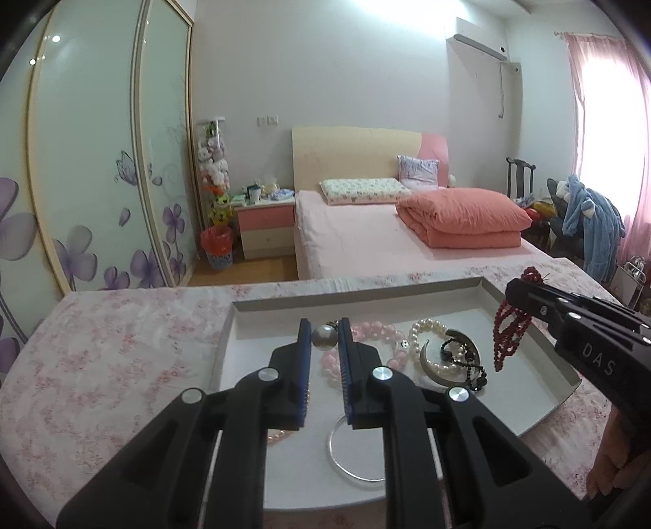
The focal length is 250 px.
How far back from the lens is the point at <204, 180>? (in centimetres) Number only.
177

Which sits in front relative to the camera, the point at <429, 218> or the point at <191, 339>?
point at <191, 339>

Out of the point at <276, 343> and the point at <221, 90>, which is closer in?
point at <276, 343>

Straight-line distance, the point at <204, 180> to the point at <429, 218>? (in centimetres) Number only.
167

How far is it from the point at <221, 90> over to the point at <276, 343>? (in centimetres) Number only.
220

What is the depth value of the point at <329, 137>? (in centimetres) Number only.
188

Please report the distance between the lens and the point at <293, 106>. (in centimetres) Number only.
177

